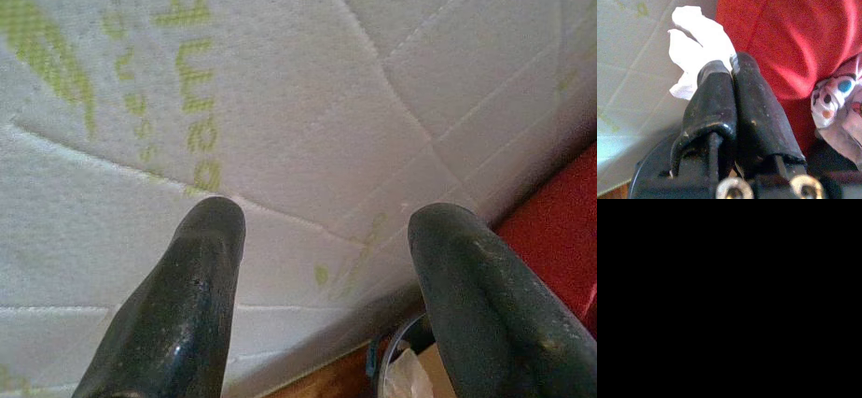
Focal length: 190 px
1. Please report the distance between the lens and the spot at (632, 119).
The depth is 41.5 centimetres.
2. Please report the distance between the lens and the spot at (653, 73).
The depth is 34.2 centimetres.
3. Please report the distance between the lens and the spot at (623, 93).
The depth is 34.5 centimetres.
